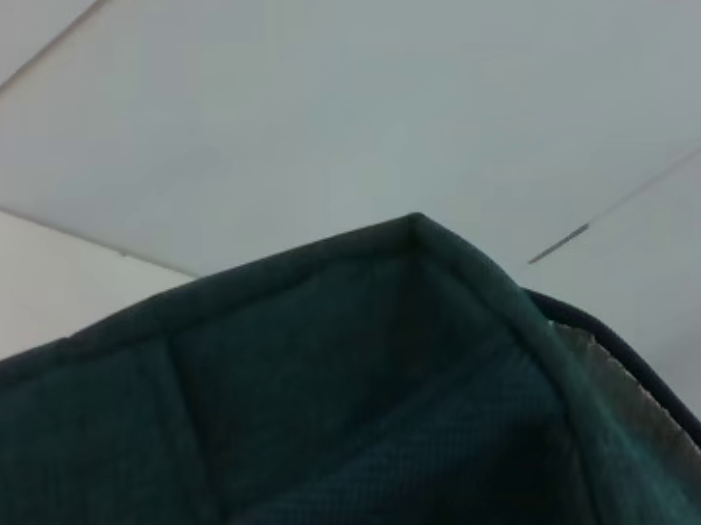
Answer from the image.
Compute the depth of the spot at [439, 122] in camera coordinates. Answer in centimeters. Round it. About 55 cm.
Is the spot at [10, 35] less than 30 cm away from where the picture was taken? No
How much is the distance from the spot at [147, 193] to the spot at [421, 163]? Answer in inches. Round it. ~5 in
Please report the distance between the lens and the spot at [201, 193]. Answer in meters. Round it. It's 0.53 m away.
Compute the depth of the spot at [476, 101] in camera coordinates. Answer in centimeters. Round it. Depth: 55 cm.
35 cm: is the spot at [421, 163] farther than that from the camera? Yes
